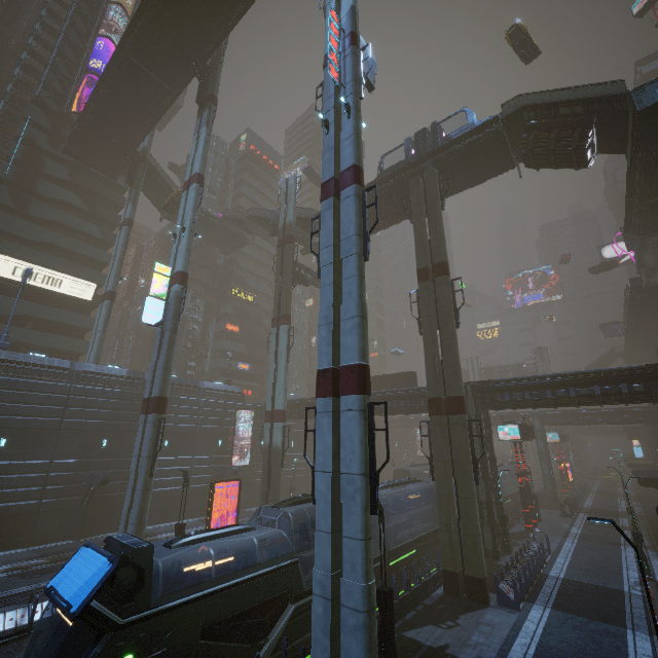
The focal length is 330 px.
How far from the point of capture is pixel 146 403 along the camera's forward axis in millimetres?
21578

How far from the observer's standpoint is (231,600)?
1051cm

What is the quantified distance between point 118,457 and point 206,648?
25.6 metres

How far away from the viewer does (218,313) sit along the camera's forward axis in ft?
179

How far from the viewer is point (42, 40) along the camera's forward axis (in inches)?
1799

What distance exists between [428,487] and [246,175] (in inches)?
2396

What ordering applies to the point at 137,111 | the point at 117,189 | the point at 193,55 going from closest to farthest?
1. the point at 193,55
2. the point at 137,111
3. the point at 117,189

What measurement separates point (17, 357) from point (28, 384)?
2.42 m

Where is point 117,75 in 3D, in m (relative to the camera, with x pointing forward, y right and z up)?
(32.25, -20.71, 24.84)

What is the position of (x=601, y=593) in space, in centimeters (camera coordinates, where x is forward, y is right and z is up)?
(1767, 1466, -1422)

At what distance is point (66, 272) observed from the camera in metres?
38.6

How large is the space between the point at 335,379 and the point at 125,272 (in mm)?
70871

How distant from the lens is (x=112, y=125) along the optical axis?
37312mm

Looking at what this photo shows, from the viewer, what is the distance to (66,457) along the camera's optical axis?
26.9m

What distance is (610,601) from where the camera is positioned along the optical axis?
1675 cm

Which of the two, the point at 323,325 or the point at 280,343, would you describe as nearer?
the point at 323,325

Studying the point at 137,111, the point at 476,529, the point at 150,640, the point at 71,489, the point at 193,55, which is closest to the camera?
the point at 150,640

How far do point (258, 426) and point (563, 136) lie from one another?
40492mm

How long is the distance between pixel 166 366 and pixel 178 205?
26.6m

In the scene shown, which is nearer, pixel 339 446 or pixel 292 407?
pixel 339 446

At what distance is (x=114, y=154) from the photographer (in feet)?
135

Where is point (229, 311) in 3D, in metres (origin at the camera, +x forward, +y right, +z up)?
(53.69, -16.19, 2.94)

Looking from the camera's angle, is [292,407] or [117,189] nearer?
[292,407]
